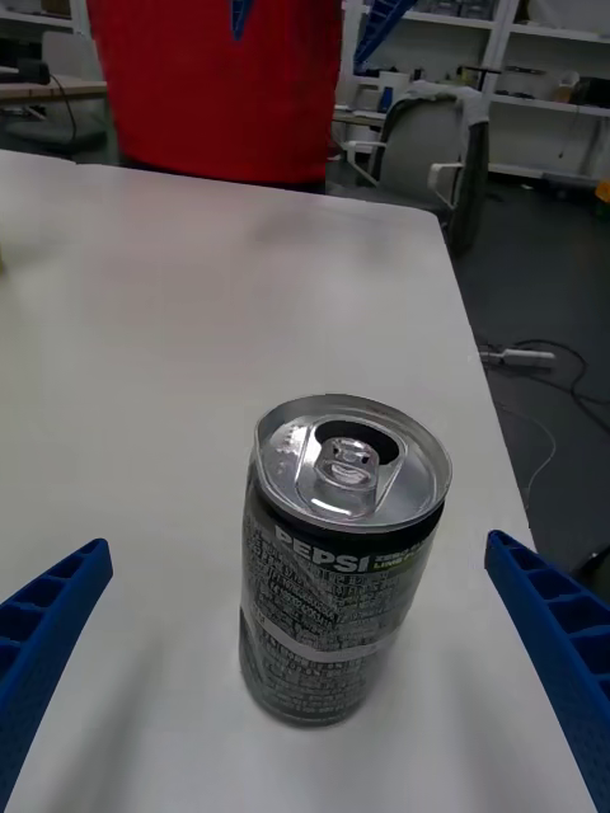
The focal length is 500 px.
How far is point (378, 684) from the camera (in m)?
0.184
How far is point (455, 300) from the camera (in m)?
0.502
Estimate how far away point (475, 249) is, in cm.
343.6
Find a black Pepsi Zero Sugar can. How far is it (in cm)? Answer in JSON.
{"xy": [339, 524], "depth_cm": 11.3}
